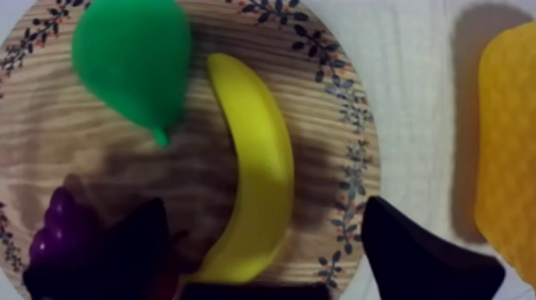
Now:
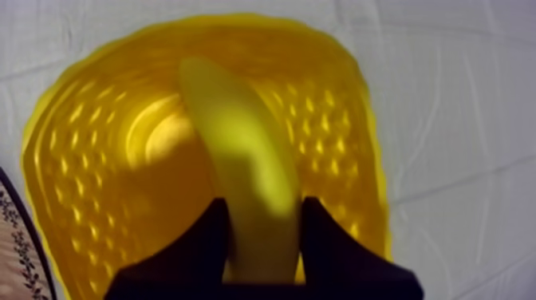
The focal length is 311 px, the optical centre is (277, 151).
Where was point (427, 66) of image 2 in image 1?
out of view
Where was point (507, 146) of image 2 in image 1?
out of view
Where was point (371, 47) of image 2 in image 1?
out of view
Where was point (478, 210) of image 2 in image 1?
out of view
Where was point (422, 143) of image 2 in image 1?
out of view
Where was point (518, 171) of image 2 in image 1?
out of view
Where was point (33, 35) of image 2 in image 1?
out of view
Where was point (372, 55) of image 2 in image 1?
out of view
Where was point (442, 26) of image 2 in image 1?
out of view
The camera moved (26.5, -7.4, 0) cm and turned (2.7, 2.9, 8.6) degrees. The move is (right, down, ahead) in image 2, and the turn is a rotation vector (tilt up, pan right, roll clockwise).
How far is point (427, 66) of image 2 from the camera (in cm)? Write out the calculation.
In image 1: out of view, so can't triangulate
Depth by eye: about 28.5 cm
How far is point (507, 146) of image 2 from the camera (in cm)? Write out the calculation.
In image 1: out of view, so can't triangulate
Depth by eye: about 32.5 cm
